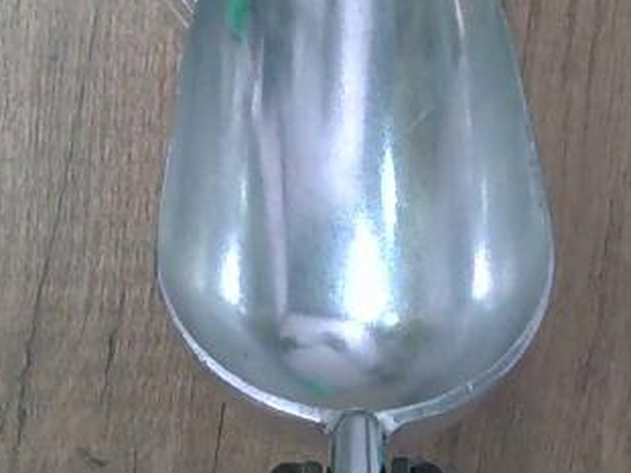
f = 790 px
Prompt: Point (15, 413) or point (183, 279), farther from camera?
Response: point (15, 413)

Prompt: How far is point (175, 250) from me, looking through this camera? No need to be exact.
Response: ~11 cm

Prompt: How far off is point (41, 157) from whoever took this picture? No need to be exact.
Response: ~23 cm

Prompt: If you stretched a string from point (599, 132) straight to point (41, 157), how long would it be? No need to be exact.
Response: ~18 cm

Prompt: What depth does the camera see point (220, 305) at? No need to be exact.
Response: ~10 cm

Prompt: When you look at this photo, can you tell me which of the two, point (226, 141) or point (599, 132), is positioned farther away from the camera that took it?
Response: point (599, 132)

